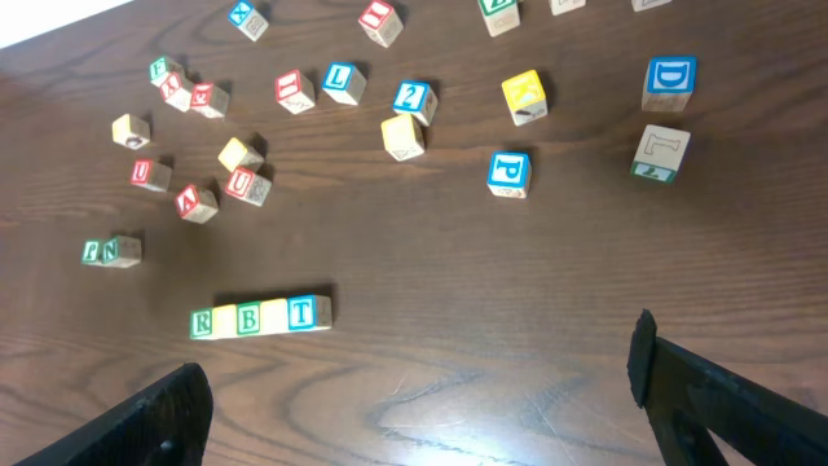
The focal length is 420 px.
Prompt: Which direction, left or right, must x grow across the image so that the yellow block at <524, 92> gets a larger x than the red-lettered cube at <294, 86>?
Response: Right.

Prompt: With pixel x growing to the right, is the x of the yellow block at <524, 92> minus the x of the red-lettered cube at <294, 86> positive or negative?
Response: Positive.

